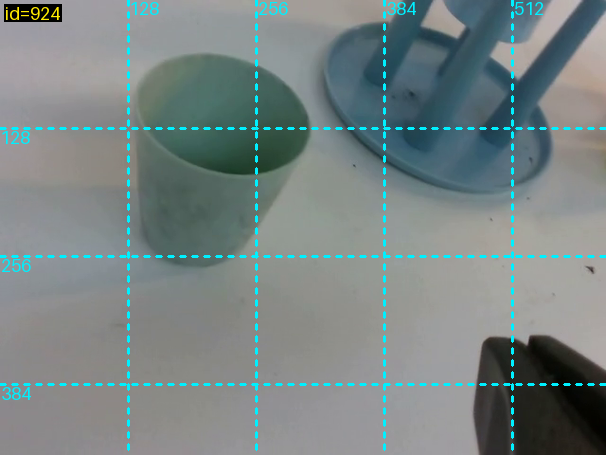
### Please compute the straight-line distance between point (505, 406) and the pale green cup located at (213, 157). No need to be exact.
Around 24 cm.

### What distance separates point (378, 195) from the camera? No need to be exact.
Looks like 38 cm.

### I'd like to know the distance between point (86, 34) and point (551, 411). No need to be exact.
Straight line: 41 cm.

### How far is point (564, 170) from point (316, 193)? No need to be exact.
Just about 22 cm.

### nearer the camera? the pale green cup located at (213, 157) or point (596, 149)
Going with the pale green cup located at (213, 157).

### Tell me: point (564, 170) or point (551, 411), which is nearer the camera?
The nearer one is point (551, 411).

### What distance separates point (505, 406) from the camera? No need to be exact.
Close to 9 cm.

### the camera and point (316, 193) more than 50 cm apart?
nope

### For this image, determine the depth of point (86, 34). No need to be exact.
Close to 41 cm.

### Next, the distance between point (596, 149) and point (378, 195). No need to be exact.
~24 cm

